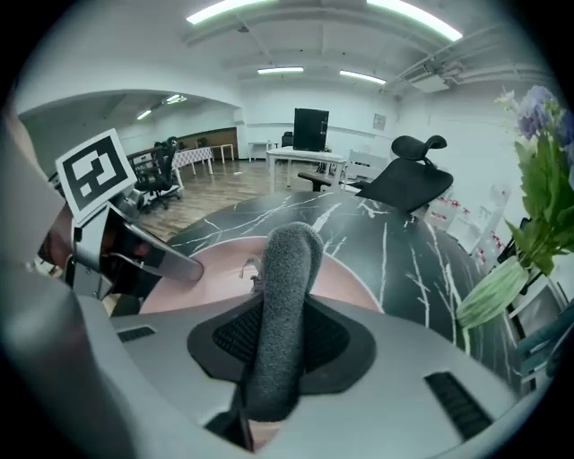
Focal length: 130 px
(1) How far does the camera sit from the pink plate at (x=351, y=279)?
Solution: Around 0.14 m.
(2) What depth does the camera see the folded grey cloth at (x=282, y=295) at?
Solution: The depth is 0.09 m.
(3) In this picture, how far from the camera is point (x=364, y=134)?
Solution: Looks like 3.70 m.
